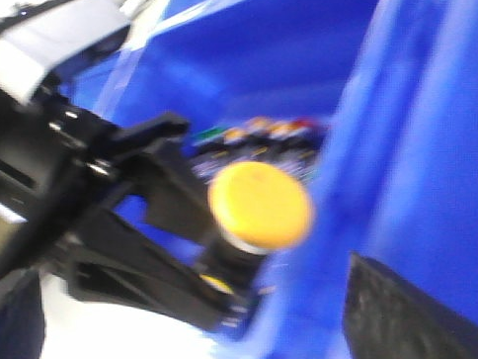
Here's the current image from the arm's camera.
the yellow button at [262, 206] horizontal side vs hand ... right
